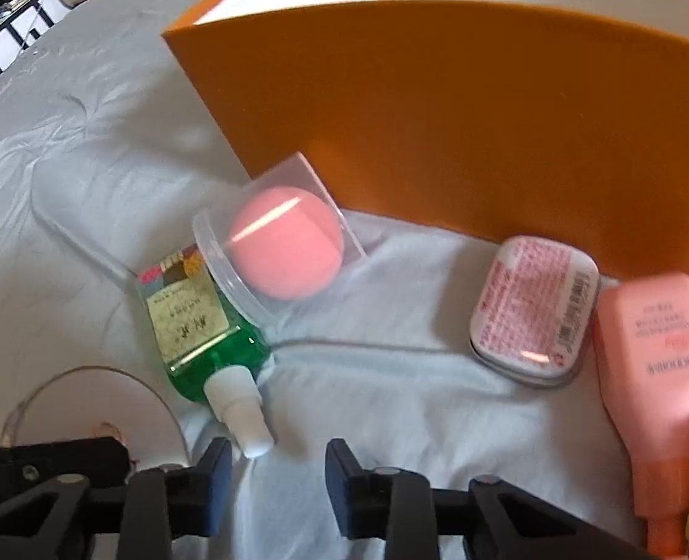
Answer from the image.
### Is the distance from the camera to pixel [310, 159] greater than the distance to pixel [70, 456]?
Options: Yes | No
Yes

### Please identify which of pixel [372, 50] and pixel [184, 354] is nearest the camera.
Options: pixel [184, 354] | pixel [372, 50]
pixel [372, 50]

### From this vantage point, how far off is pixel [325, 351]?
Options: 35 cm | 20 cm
20 cm

